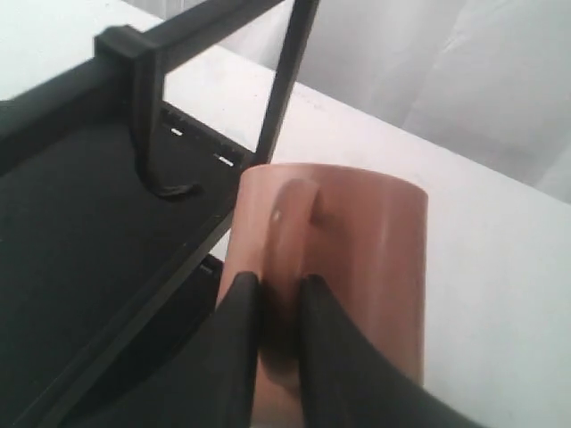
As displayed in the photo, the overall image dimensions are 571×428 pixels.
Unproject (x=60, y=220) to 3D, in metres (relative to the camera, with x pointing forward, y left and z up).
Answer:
(0.274, 0.139, -0.015)

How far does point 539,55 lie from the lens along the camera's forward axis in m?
0.631

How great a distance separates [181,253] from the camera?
0.272 meters

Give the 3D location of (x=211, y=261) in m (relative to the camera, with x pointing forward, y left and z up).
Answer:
(0.459, 0.076, -0.069)

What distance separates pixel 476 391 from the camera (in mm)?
433

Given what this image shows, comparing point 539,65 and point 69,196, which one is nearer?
point 69,196

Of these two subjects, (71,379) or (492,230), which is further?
(492,230)

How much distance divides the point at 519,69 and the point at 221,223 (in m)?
0.569

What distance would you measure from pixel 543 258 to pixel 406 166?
210 mm

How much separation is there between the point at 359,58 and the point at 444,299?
43.6 centimetres

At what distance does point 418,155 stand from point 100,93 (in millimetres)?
600

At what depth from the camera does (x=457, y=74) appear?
2.292 feet

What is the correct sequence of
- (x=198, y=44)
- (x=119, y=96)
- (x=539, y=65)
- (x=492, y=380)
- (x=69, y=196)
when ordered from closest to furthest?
1. (x=119, y=96)
2. (x=198, y=44)
3. (x=69, y=196)
4. (x=492, y=380)
5. (x=539, y=65)

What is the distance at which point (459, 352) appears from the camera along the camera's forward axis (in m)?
0.458

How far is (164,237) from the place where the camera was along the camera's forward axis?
0.278 meters

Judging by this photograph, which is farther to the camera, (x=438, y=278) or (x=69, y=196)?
(x=438, y=278)

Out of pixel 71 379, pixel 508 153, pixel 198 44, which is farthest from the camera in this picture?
pixel 508 153

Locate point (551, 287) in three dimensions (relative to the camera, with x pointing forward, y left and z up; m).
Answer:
(0.539, -0.324, -0.111)

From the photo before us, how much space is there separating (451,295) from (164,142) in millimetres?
363

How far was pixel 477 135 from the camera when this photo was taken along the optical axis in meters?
0.748

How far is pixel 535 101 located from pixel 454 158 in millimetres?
148

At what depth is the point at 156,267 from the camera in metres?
0.264

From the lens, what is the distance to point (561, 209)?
63.8 centimetres
